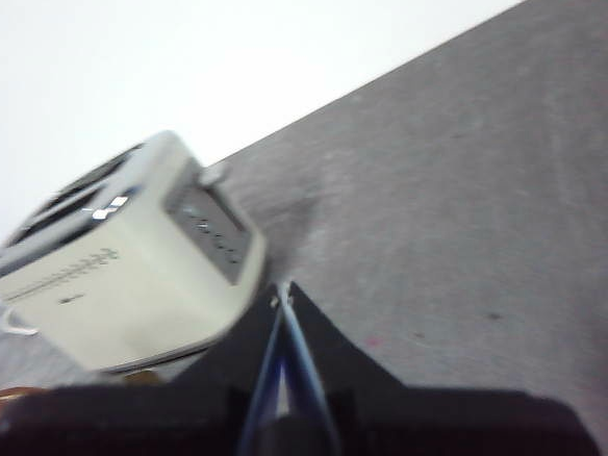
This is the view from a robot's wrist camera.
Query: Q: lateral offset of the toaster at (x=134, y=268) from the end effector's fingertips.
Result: About 12.7 cm to the left, I think.
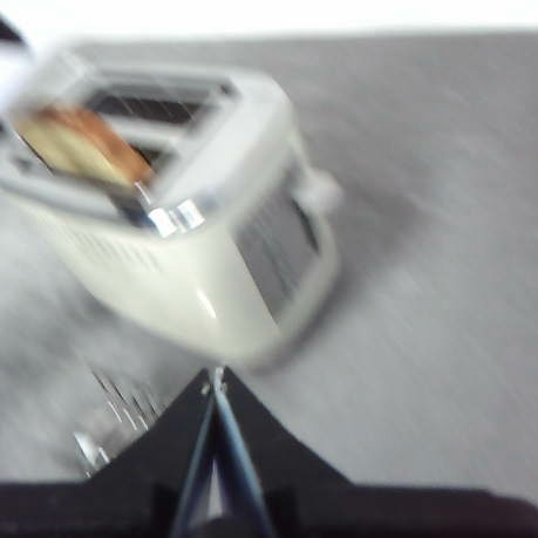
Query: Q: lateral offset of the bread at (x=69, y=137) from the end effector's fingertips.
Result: About 9.7 cm to the left, I think.
